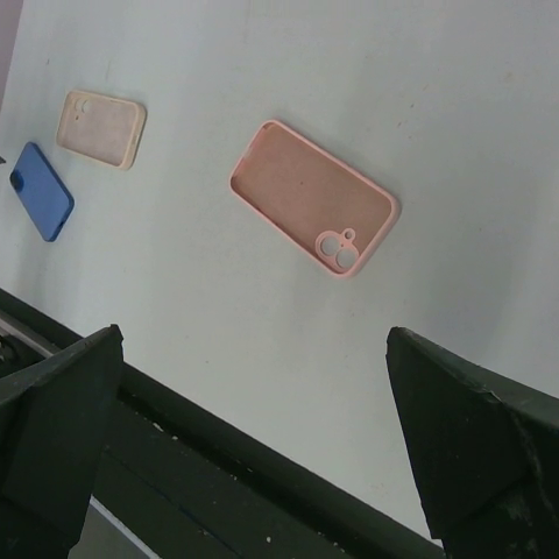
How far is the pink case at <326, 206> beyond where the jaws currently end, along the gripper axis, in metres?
approximately 0.198 metres
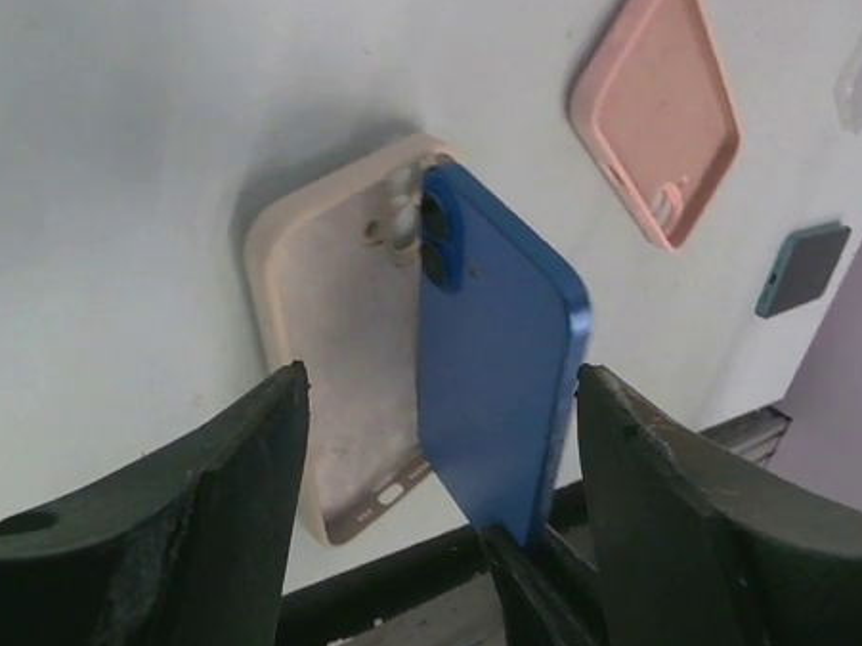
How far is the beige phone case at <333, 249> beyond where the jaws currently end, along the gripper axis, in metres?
approximately 0.073 metres
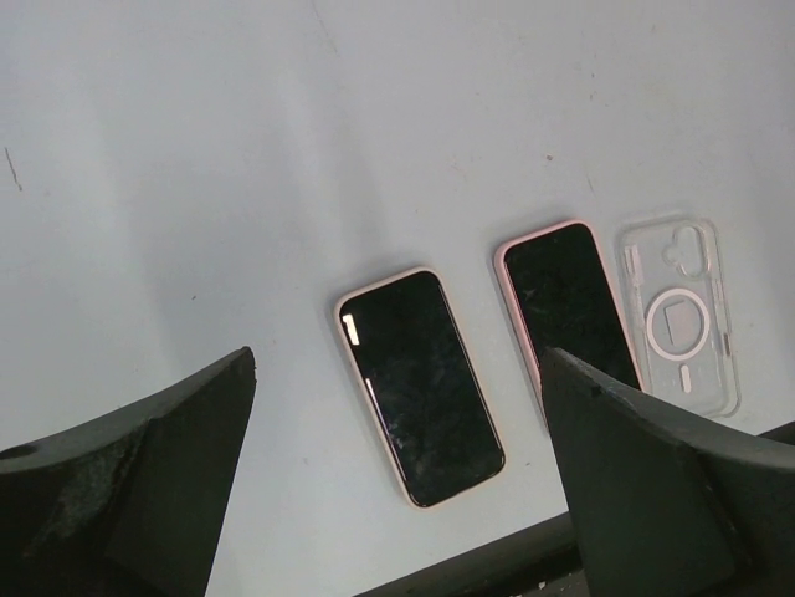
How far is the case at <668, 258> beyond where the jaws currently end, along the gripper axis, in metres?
approximately 0.173 metres
